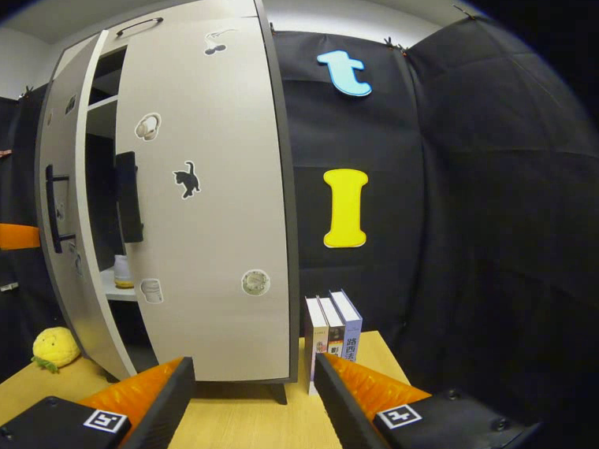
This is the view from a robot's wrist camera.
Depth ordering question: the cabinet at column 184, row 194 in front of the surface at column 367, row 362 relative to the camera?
Yes.
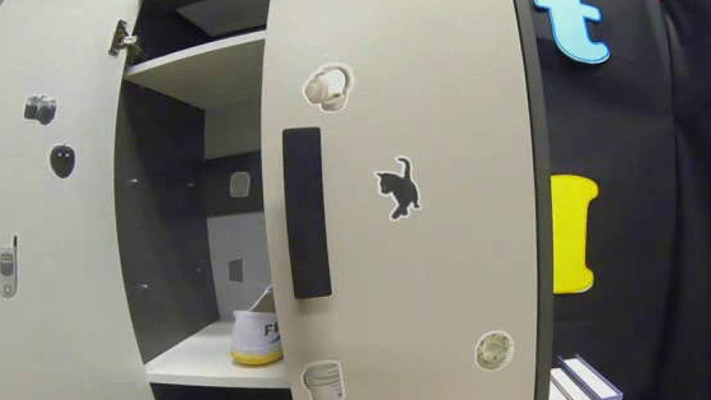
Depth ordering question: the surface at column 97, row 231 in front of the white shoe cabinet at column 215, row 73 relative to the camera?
Yes.
